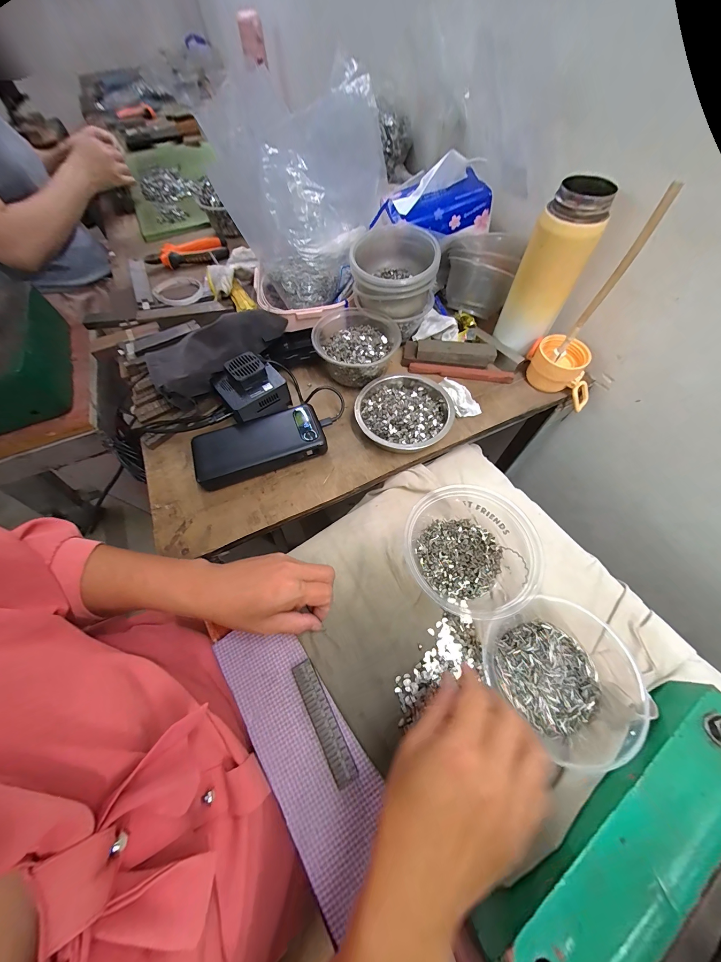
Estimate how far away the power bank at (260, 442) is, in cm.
38.5
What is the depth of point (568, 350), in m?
0.33
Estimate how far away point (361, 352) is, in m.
0.41
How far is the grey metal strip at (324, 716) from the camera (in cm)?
27.9
